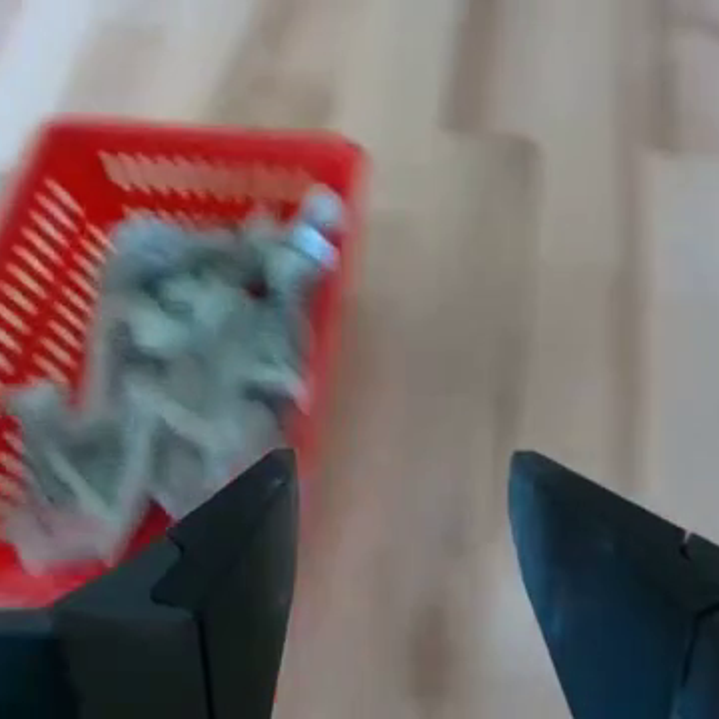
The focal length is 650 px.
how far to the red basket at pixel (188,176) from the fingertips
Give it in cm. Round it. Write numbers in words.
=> sixteen centimetres
